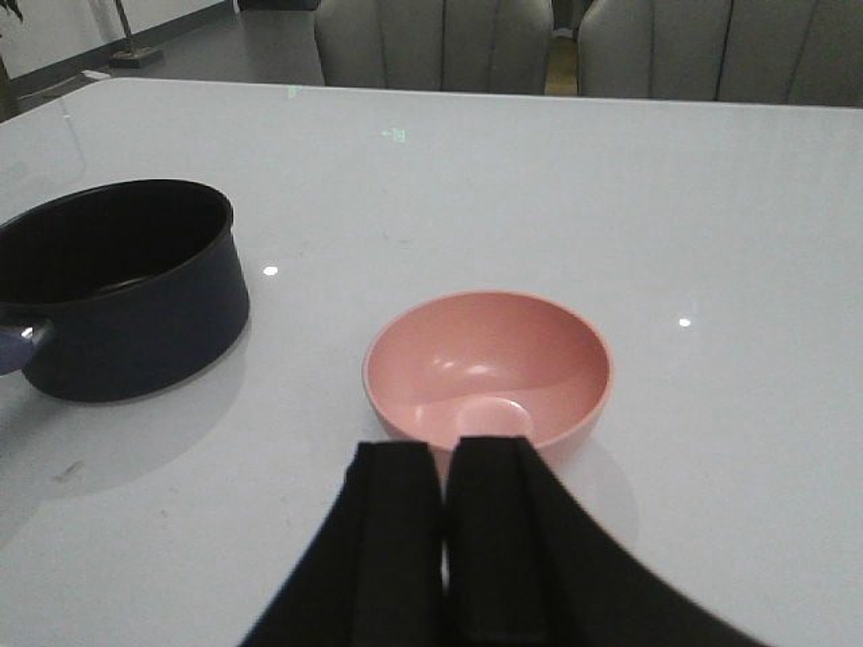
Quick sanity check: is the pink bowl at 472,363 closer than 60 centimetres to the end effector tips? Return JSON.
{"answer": true}

